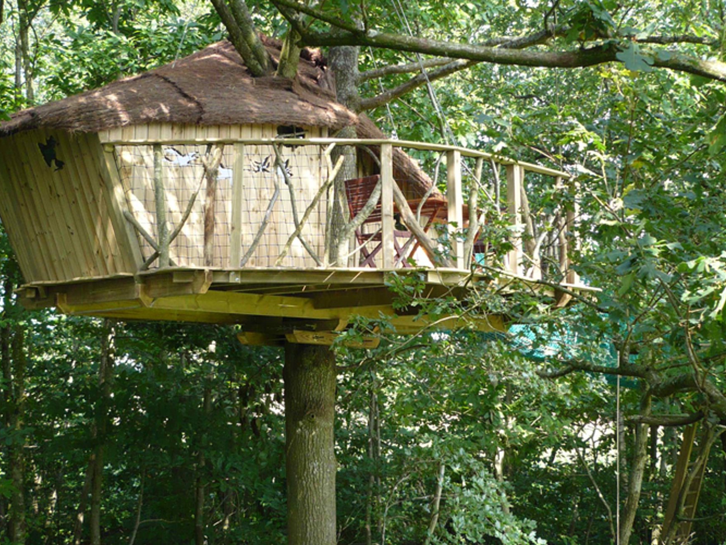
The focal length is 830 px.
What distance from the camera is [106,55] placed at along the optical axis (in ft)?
31.3

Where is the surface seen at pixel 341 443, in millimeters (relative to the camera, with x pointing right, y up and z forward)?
(-302, -2422, 11746)

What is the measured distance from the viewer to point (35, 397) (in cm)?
1056

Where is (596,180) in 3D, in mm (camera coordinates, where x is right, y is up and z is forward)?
(1537, 602, 5439)

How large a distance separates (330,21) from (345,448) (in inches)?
337

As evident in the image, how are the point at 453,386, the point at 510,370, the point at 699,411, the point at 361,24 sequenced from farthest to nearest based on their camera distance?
the point at 453,386, the point at 510,370, the point at 361,24, the point at 699,411

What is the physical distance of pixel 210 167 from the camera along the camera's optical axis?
219 inches

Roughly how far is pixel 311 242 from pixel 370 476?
4.98 metres

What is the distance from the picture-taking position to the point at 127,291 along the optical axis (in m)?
6.00

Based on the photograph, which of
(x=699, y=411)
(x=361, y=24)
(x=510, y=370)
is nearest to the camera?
(x=699, y=411)

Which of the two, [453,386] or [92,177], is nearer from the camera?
[92,177]

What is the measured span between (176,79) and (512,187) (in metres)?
2.89

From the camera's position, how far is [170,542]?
10970 mm

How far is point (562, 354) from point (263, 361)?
14.5ft

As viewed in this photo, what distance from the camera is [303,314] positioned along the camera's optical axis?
7114mm

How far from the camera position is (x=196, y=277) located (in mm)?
5487

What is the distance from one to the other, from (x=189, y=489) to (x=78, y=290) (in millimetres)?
5358

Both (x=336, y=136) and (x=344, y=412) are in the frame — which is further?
(x=344, y=412)

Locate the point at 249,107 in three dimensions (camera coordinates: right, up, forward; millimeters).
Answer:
(-886, 1278, 6458)

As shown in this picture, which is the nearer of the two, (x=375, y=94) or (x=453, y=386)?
(x=453, y=386)

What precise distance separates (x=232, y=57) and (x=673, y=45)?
12.9 ft

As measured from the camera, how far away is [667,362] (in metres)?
5.77

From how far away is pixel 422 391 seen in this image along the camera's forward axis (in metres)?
8.23
